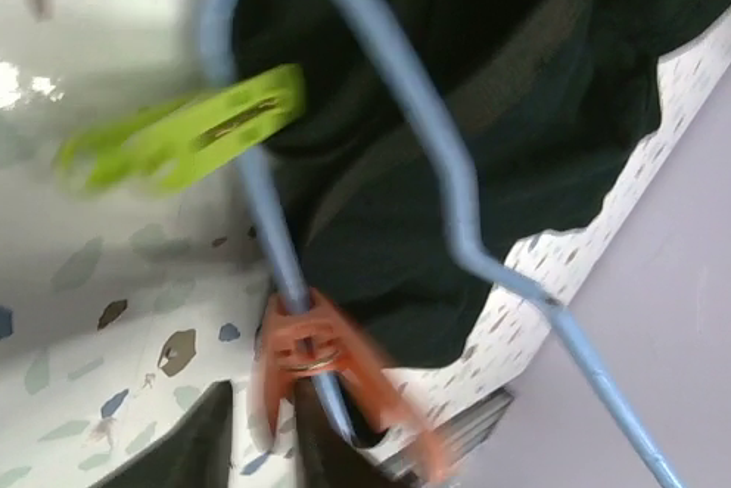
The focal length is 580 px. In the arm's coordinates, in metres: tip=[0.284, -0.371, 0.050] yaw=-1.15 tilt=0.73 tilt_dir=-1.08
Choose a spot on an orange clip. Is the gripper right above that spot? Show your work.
Orange clip: at (313, 342)
Where the gripper would land: (178, 304)
Offset right in the picture ~ 0.016 m
Offset up in the picture ~ 0.006 m (as if seen from straight overhead; perspective puts the point's pixel below the landing spot)
Picture right, in the arm's axes = (cos(yaw), sin(yaw)) = (cos(-1.15), sin(-1.15)) = (0.408, -0.913)
Picture up, in the arm's axes = (-sin(yaw), cos(yaw)) = (0.913, 0.408)
Move = offset right * picture right + offset up * picture up = 0.016 * (0.408, -0.913) + 0.006 * (0.913, 0.408) = (0.012, -0.012) m
Target = tip + move = (0.284, -0.371) + (0.012, -0.012) = (0.296, -0.383) m
Distance to move = sqrt(0.012**2 + (-0.012)**2) = 0.017 m
Lined up (within 0.02 m)? 0.017 < 0.02, so yes
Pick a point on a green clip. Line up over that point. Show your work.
Green clip: at (173, 143)
Where the gripper would land: (178, 304)
Offset right in the picture ~ -0.007 m
Offset up in the picture ~ 0.066 m
Picture right, in the arm's axes = (cos(yaw), sin(yaw)) = (cos(-1.15), sin(-1.15)) = (0.408, -0.913)
Picture up, in the arm's axes = (-sin(yaw), cos(yaw)) = (0.913, 0.408)
Move = offset right * picture right + offset up * picture up = -0.007 * (0.408, -0.913) + 0.066 * (0.913, 0.408) = (0.057, 0.033) m
Target = tip + move = (0.284, -0.371) + (0.057, 0.033) = (0.341, -0.338) m
Distance to move = sqrt(0.057**2 + 0.033**2) = 0.066 m
Lined up to begin with (within 0.02 m)? 0.066 >= 0.02, so no
